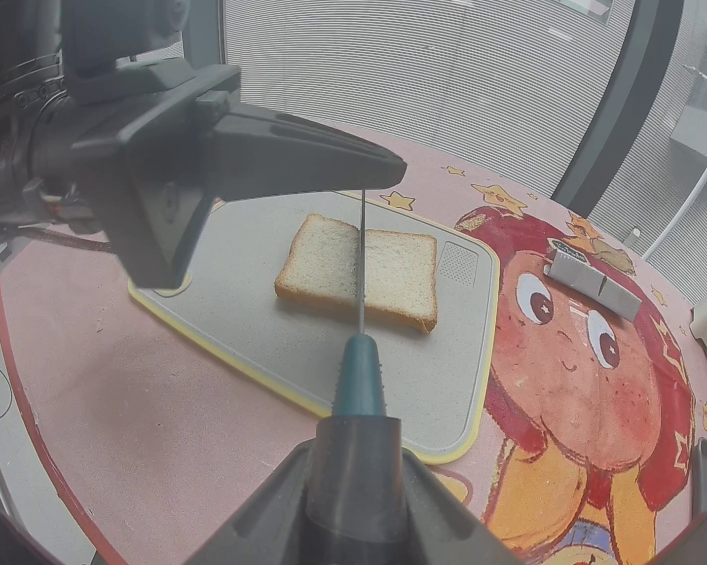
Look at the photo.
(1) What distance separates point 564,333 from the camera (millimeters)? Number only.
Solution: 170
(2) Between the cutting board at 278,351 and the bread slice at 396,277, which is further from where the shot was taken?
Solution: bread slice
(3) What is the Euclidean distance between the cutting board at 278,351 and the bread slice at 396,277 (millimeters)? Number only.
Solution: 86
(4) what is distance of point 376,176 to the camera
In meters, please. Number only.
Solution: 0.097
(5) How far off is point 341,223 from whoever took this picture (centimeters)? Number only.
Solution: 20.0
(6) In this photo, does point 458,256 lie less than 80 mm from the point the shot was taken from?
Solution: no
